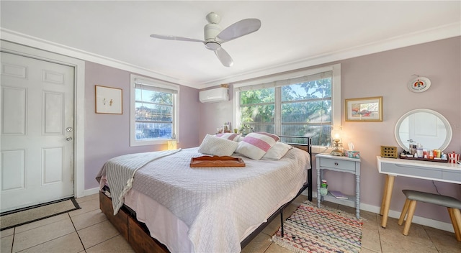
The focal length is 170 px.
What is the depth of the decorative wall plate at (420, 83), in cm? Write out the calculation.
Opposite edges: (408, 84), (431, 84)
Actual size ≈ 29.4 cm
Apparent size = 431 − 408 = 23 px
Distance = focal length × actual size ÷ apparent size = 170 × 29.4 ÷ 23 = 217.3 cm
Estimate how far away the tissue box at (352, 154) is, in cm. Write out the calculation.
Opposite edges: (344, 153), (359, 154)
Actual size ≈ 21.3 cm
Apparent size = √((359 − 344)² + (154 − 153)²) = 15 px
Distance = focal length × actual size ÷ apparent size = 170 × 21.3 ÷ 15 = 241.4 cm
